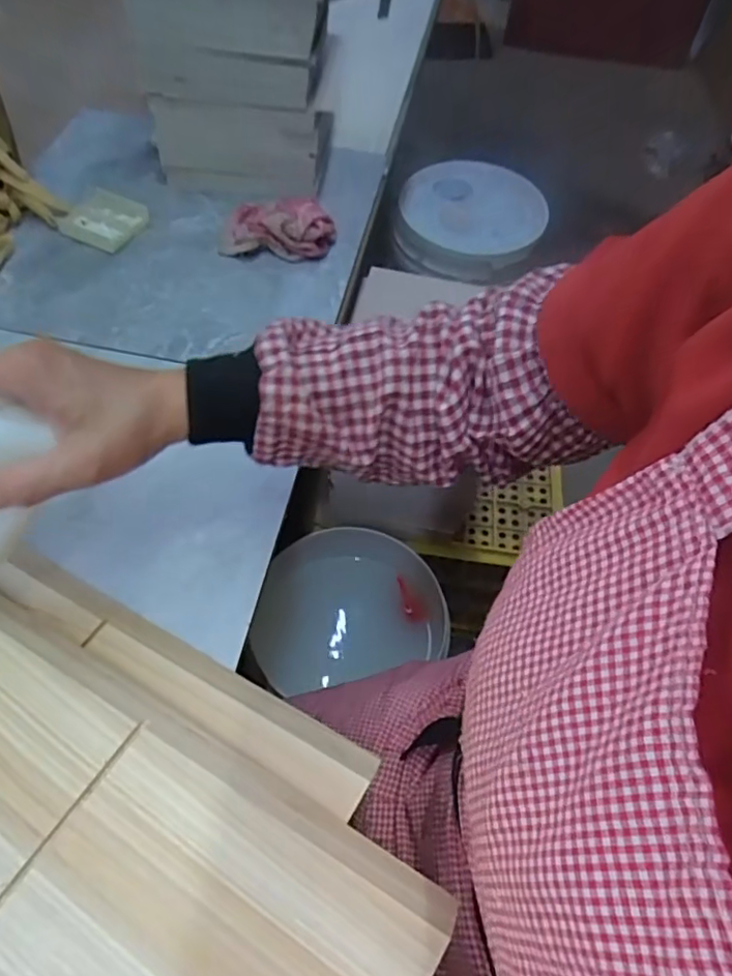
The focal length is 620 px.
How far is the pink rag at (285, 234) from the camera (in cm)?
64.0
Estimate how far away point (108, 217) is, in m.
0.66
